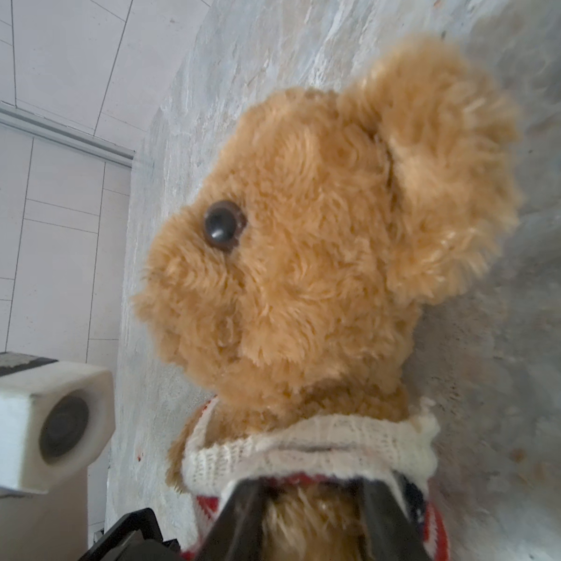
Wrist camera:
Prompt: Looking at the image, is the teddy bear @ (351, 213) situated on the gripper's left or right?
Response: Right

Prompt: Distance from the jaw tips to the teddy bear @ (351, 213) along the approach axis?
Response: 0.9 in

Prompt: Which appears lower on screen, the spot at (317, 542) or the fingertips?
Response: The spot at (317, 542)

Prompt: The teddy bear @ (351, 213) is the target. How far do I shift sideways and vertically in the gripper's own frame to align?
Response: 0.5 in right, then 2.7 in up

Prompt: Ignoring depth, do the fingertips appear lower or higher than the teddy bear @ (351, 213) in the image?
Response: Lower

